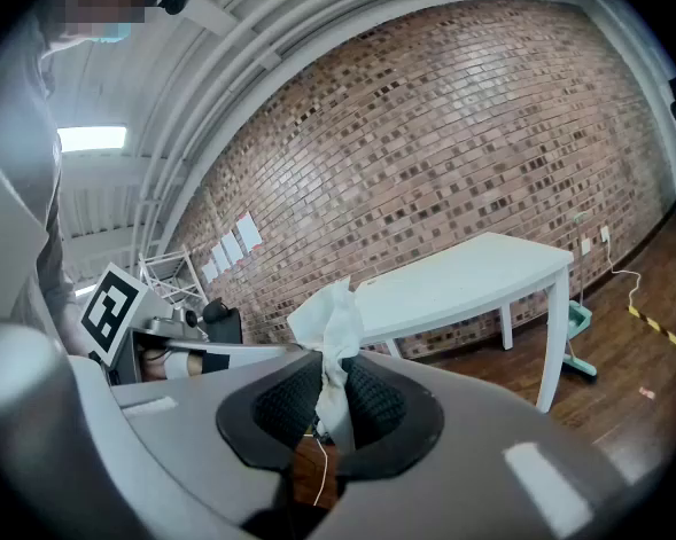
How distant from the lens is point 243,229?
1397 mm

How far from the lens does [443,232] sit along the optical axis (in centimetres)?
86.5

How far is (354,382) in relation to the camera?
0.092 m

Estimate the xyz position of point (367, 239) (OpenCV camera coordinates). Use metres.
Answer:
(0.182, -0.188, 1.033)

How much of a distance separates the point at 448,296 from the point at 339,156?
0.982 metres

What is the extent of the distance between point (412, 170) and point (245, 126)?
57.11 inches

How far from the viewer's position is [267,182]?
118.5cm

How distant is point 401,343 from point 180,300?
3.079 meters

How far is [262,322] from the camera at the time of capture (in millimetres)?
1606

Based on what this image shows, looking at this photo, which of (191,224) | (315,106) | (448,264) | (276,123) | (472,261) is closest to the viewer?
(472,261)

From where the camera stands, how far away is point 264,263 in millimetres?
1394

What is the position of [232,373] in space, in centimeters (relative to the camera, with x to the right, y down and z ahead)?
(-5.0, 5.0, 6.8)

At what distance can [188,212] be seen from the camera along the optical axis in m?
1.721

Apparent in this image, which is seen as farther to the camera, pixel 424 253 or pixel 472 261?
pixel 424 253

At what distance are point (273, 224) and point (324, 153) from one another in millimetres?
635

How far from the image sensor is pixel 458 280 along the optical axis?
496mm

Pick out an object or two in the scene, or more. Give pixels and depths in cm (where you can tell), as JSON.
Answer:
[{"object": "tissue", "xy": [331, 320]}, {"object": "table", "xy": [468, 279], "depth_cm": 46.4}]

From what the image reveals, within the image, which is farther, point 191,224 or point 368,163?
point 191,224
